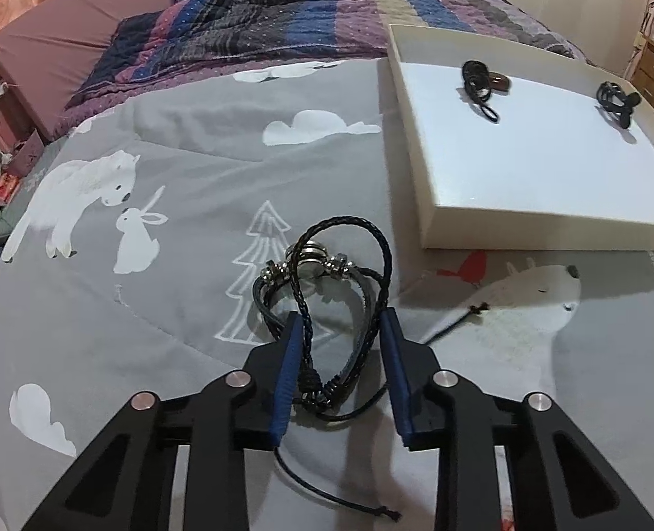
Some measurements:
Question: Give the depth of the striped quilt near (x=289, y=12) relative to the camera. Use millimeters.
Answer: 965 mm

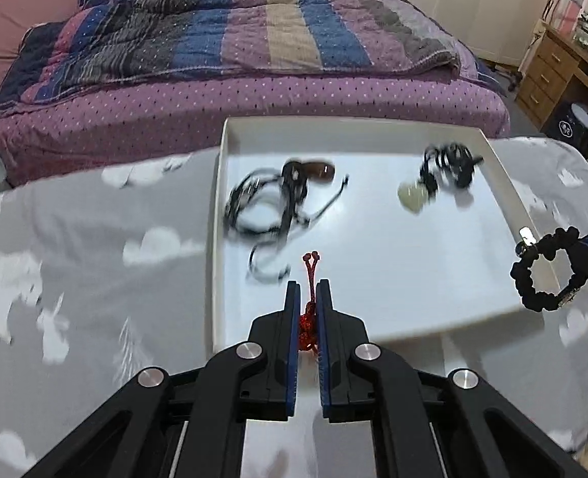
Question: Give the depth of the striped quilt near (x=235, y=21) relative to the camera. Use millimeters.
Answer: 1019 mm

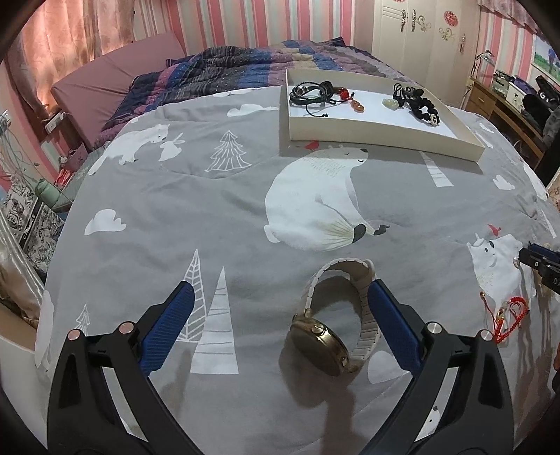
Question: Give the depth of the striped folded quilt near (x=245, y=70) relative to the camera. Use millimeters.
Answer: 1151 mm

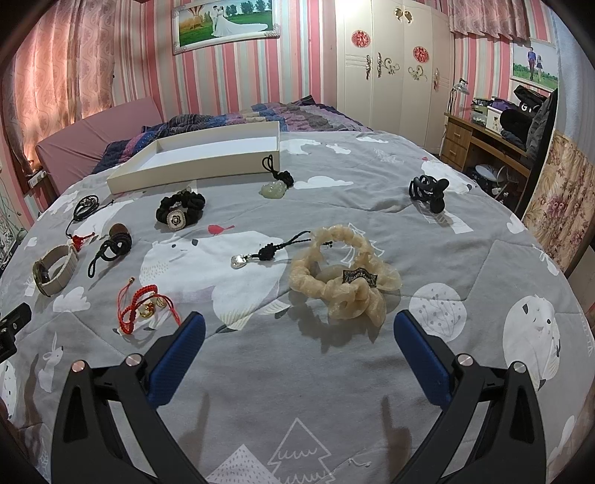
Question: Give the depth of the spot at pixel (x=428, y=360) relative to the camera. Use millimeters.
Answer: 70 mm

